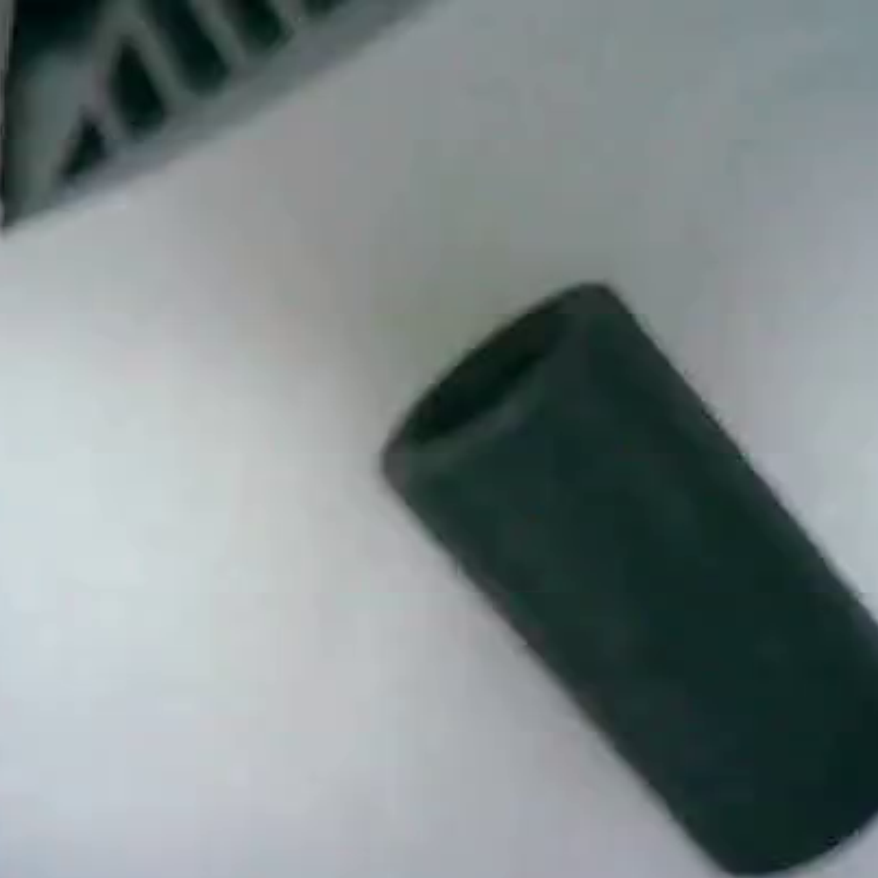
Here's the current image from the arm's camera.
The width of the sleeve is 1.9 cm.
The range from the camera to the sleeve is 6.3 cm.
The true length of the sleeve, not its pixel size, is 4.2 cm.
